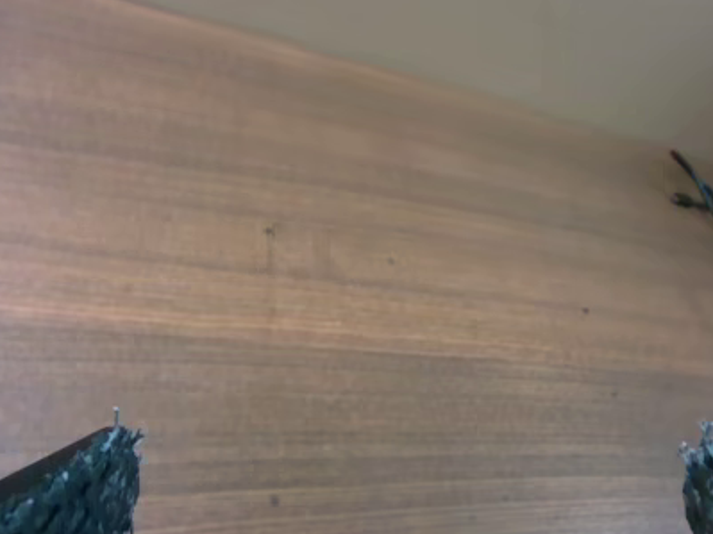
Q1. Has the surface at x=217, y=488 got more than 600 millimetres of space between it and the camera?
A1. No

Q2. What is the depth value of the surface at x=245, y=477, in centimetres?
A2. 26.2 centimetres

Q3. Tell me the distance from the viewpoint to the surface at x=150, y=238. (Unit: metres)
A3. 0.349 metres

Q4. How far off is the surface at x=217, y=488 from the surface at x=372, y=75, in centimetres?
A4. 46.3 centimetres

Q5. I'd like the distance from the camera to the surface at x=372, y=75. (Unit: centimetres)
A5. 60.5 centimetres

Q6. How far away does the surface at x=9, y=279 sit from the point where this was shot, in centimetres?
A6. 30.1 centimetres

